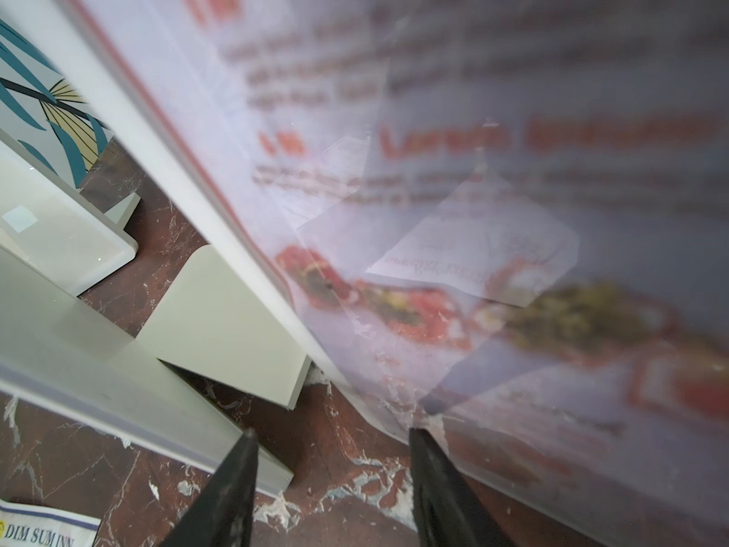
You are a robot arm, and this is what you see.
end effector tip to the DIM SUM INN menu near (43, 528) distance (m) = 0.295
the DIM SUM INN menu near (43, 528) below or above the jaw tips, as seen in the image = below
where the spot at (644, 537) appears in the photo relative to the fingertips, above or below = below
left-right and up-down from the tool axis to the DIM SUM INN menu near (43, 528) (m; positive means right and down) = (-0.222, 0.183)
